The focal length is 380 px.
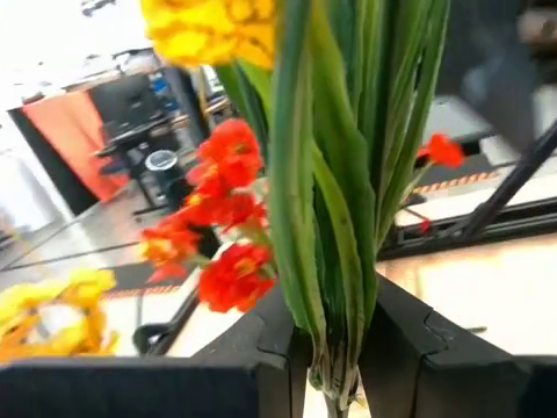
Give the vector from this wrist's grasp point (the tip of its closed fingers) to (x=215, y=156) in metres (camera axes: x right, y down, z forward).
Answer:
(-0.052, -0.051, 0.117)

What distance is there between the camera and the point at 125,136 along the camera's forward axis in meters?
3.975

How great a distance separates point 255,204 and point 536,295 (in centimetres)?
40.3

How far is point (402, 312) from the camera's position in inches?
2.85

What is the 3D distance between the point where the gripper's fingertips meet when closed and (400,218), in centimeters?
60.5

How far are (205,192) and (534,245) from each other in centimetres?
50.8

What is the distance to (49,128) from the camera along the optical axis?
474.1cm

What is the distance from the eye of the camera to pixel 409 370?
0.199 feet

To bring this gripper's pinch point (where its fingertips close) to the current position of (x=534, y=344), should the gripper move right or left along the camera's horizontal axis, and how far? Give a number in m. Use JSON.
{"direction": "right", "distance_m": 0.259}

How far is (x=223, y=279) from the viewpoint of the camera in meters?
0.227

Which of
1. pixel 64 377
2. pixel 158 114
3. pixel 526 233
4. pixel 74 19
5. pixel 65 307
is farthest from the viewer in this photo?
pixel 74 19

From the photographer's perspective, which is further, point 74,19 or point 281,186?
point 74,19

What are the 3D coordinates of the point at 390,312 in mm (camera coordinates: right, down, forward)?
(22, 20, 73)

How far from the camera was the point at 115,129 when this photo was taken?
13.256 ft

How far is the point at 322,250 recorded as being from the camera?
0.072 meters

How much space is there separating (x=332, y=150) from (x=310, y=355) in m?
0.042

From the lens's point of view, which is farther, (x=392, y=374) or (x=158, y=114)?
(x=158, y=114)

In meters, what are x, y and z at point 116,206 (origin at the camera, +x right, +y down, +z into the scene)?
(-2.167, -0.038, 5.136)

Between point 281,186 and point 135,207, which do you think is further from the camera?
point 135,207

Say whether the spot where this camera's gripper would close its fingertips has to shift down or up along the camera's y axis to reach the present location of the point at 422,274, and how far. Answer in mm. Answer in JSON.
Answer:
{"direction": "down", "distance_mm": 78}

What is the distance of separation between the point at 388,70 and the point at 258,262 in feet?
0.561

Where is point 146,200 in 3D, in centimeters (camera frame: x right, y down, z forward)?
(-148.8, -9.8, 433.0)

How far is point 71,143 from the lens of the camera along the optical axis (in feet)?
15.849

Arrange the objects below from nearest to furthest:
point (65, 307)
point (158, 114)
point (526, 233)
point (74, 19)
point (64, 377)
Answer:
point (64, 377)
point (65, 307)
point (526, 233)
point (158, 114)
point (74, 19)

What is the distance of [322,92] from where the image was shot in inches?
2.32
